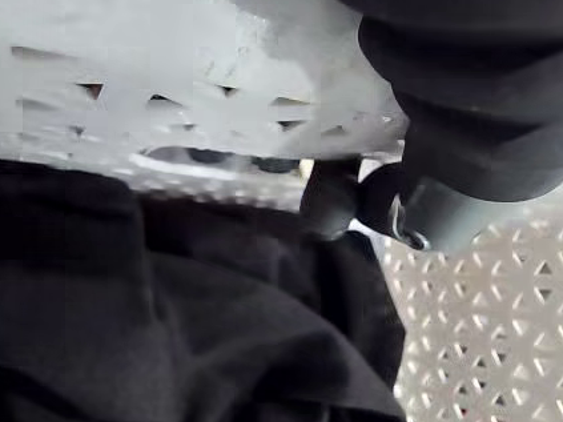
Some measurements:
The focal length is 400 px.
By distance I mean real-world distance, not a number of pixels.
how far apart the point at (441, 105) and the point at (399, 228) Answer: They're about 4.2 centimeters apart.
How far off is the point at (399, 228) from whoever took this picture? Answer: Estimated at 10.2 centimeters.
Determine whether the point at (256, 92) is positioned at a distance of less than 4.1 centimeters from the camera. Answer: no
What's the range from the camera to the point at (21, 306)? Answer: Roughly 10.0 centimeters.
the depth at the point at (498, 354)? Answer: Roughly 18.5 centimeters.
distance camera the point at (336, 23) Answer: About 6.3 centimeters from the camera.
